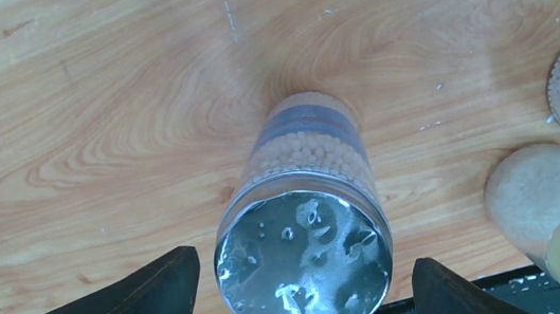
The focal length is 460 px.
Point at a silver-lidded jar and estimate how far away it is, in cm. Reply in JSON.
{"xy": [302, 260], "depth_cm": 13.9}
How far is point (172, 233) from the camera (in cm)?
31.0
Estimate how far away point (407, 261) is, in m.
0.313
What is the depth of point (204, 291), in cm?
32.9
